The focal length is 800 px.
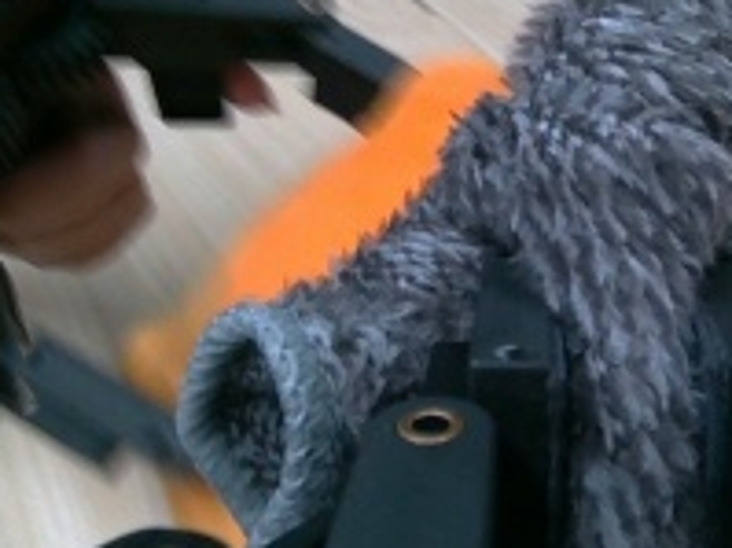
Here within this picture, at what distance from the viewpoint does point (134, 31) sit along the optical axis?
18.0 cm

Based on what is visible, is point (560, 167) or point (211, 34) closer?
point (560, 167)

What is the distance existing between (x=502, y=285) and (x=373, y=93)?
11.1cm

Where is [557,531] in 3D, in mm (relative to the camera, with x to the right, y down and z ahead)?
(18, 24, 74)

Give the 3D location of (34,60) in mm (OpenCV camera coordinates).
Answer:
(-67, -44, 179)

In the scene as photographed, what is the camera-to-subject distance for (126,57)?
0.184 m

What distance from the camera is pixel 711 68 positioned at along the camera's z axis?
0.258ft

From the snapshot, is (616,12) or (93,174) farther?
(93,174)

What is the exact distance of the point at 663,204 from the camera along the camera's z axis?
7.6 cm

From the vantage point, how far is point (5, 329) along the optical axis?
15.1 cm

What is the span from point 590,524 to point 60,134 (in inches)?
6.38

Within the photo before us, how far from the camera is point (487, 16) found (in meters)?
0.397

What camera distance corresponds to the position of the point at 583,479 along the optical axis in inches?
2.89

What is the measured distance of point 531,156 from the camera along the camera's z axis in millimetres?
82

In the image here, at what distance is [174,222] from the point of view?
13.10 inches

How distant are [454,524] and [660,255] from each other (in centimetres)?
3.6

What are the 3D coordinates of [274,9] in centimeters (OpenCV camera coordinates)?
(-2.0, -5.9, 18.4)

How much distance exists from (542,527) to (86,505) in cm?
20.3

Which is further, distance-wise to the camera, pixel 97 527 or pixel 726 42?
pixel 97 527

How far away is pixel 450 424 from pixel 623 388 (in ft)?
0.058

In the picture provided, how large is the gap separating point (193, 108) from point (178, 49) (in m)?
0.017

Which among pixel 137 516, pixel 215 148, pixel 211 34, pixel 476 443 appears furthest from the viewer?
pixel 215 148

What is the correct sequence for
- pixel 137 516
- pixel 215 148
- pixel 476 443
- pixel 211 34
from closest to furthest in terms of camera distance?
pixel 476 443
pixel 211 34
pixel 137 516
pixel 215 148
